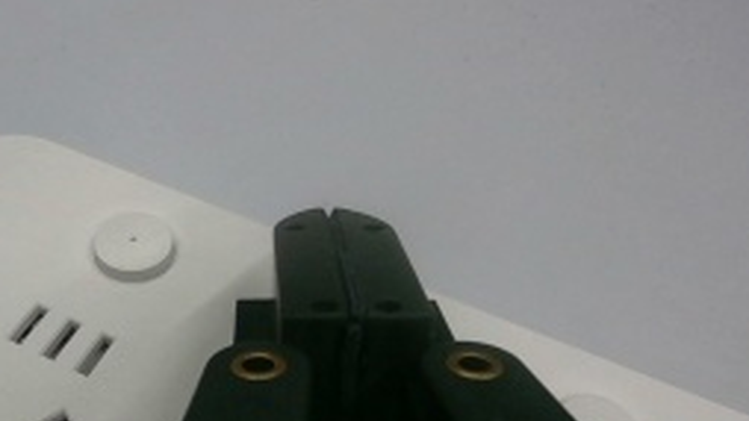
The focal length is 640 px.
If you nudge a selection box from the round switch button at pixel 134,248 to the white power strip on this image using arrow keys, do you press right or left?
left
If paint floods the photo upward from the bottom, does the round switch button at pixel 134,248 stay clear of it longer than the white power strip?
yes
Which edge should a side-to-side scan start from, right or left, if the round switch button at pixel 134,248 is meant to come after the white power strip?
left
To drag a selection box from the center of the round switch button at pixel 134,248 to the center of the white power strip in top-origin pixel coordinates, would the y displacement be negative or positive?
positive
